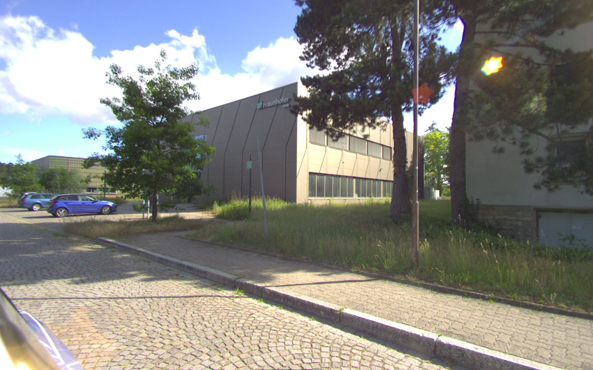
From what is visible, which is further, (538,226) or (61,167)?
(61,167)

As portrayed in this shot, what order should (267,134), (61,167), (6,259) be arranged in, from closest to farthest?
1. (6,259)
2. (267,134)
3. (61,167)

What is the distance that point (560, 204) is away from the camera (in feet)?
45.3

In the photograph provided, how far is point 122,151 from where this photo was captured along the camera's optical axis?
12.3 meters

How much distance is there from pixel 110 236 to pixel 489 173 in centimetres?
1705

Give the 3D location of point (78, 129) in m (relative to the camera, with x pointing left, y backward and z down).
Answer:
(7.96, -11.51, -1.98)

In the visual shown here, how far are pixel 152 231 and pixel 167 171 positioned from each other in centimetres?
235

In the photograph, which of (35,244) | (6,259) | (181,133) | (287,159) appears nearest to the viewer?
(6,259)

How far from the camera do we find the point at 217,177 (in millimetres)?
31024

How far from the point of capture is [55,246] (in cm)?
896

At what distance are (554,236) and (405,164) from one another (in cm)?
779

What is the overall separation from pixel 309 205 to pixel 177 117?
1239 centimetres

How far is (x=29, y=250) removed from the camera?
822cm

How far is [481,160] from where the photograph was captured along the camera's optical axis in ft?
52.1

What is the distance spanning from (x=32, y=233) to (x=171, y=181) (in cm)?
550

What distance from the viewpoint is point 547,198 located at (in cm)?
1412

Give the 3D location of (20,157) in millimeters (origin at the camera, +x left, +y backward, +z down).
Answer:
(30258, -34376, -2841)

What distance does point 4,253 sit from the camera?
7627 mm

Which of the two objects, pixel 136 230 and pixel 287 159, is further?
pixel 287 159

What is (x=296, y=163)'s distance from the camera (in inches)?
952

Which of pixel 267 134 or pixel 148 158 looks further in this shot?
pixel 267 134

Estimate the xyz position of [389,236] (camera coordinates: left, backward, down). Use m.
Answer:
(-2.71, -8.59, 1.41)

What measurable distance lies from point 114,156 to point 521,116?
1304 cm
